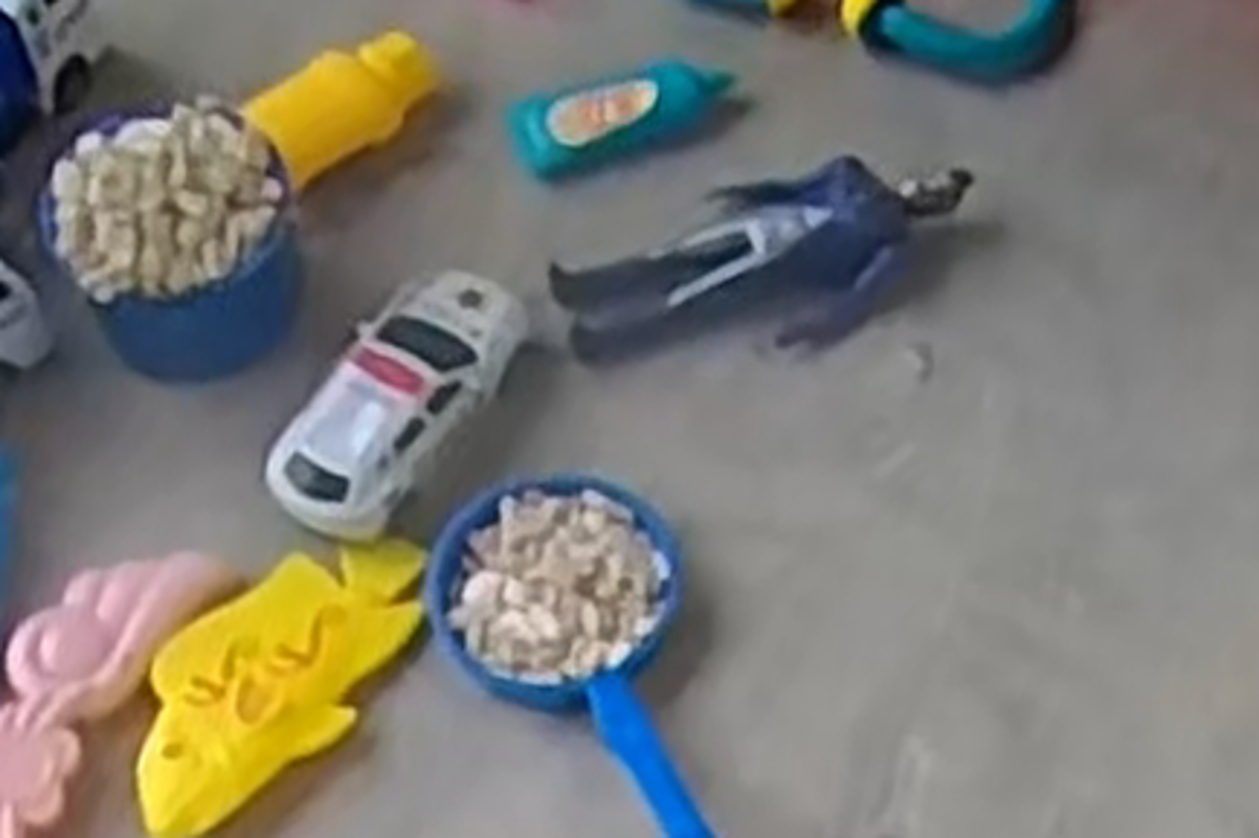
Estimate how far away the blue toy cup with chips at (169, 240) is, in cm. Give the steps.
Edges: (173, 102), (173, 383)
True size: about 8.0 cm
Apparent size = 383 - 102 = 281 px
Focal length: about 2280 px
Distance = focal length * true size / apparent size = 2280 * 8.0 / 281 = 64.9 cm
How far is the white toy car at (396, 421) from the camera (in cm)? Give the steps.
Edges: (494, 280), (296, 523)
True size: about 8.8 cm
Apparent size = sqrt((494 - 296)^2 + (523 - 280)^2) = 313 px
Distance = focal length * true size / apparent size = 2280 * 8.8 / 313 = 64.1 cm
